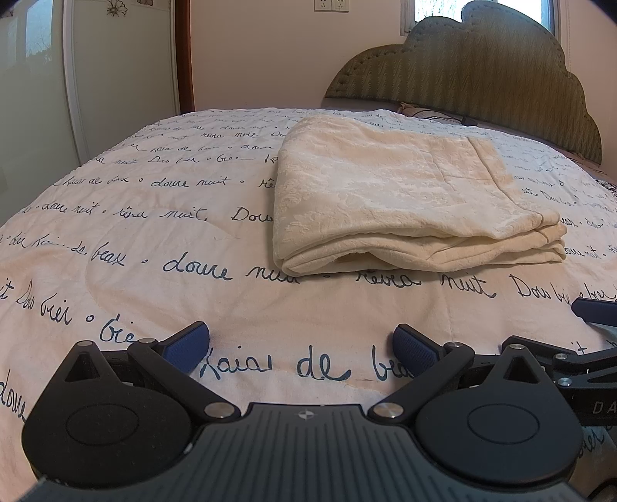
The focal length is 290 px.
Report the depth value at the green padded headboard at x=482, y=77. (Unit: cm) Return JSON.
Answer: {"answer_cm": 111.0}
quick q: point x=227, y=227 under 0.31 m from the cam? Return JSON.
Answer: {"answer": true}
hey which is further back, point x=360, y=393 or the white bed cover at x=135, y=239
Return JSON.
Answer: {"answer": "white bed cover at x=135, y=239"}
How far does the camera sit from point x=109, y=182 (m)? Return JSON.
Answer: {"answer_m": 0.281}
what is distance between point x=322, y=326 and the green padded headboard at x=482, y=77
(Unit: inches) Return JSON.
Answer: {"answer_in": 67.0}
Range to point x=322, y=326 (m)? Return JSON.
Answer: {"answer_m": 0.145}
